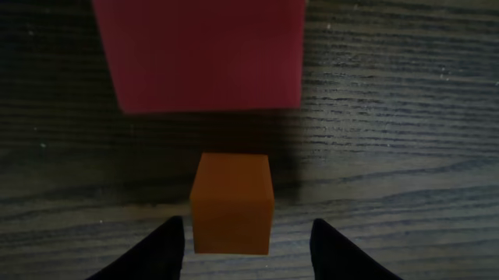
> Is the red block at (203, 54) closer to the camera than the orange cube at (231, 204)? Pick closer if so, farther if not.
a: closer
b: farther
a
> Would the gripper, opening to 2 in, be wide enough for the orange cube at (231, 204)?
a: No
b: Yes
b
> If the robot picked up the red block at (203, 54), which way would it have to carry it in the image to reach the orange cube at (231, 204), down or up?
a: down
b: up
a
